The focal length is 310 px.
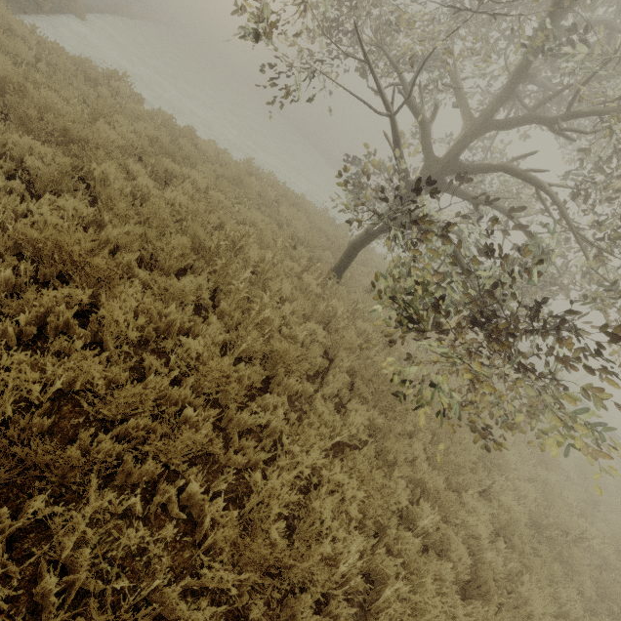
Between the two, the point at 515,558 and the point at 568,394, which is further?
the point at 515,558

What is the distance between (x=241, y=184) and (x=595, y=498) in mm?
14236

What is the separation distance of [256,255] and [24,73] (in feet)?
19.0

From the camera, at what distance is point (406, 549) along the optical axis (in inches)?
155

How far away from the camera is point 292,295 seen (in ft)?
23.0

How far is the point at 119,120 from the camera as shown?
7868 millimetres

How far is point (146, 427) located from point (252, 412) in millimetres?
1499

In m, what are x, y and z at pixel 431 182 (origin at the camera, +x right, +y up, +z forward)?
(1.67, 1.79, 4.34)

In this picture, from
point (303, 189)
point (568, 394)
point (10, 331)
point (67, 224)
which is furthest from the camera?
point (303, 189)

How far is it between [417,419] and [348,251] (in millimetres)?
4822

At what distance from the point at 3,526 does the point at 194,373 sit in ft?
6.42

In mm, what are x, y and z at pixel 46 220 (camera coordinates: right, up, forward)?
(-3733, 1278, 4396)

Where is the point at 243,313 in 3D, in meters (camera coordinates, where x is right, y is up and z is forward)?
(-1.24, -0.06, 5.78)

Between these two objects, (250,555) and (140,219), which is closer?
(250,555)

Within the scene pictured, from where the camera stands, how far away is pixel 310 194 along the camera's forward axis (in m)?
19.8

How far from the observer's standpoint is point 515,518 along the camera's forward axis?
5.74 m

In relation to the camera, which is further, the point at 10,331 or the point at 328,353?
the point at 328,353

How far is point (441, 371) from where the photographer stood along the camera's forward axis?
4.23 meters

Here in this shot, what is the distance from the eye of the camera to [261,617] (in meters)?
2.80

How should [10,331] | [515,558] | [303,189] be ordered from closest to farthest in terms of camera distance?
[10,331] < [515,558] < [303,189]

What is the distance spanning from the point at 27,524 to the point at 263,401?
2.63 meters

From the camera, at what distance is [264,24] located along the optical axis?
4.57 m

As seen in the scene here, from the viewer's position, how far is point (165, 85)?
18.0 metres
